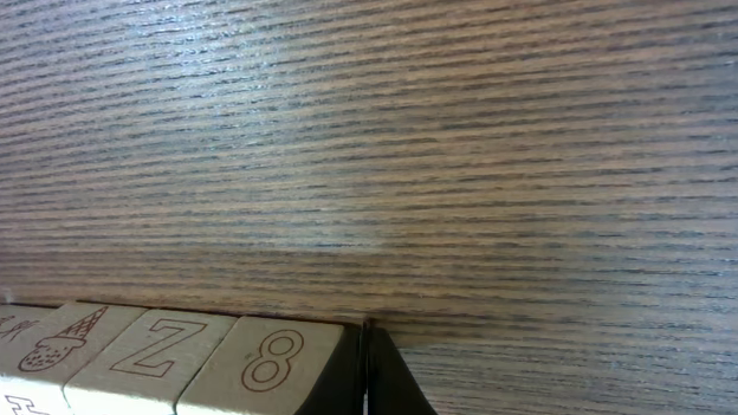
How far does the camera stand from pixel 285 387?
8.3 cm

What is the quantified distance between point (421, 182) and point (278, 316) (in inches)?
2.16

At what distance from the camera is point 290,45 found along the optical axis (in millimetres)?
74

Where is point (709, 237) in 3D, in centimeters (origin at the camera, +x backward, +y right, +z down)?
(-7.2, 6.5, 0.6)

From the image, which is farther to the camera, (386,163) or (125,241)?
(125,241)

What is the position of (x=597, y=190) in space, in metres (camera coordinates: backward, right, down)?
(-0.073, 0.044, -0.003)

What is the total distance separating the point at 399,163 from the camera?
0.080 metres

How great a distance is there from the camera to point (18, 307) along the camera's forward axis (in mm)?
124

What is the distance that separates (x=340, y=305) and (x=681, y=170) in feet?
0.252

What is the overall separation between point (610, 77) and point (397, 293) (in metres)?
0.061

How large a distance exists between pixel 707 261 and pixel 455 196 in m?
0.050

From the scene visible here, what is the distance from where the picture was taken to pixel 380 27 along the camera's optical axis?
0.070m

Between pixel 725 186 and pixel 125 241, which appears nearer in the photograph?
pixel 725 186

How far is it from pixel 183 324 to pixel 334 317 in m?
0.042

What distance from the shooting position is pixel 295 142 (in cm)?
8.2

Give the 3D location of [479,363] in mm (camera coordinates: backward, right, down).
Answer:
(-96, 28, 39)

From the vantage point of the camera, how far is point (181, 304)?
0.110 meters

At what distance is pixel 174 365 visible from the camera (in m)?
0.091

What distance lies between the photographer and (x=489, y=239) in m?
0.082

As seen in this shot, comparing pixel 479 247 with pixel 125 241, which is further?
pixel 125 241

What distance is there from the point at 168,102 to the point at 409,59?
0.177 ft
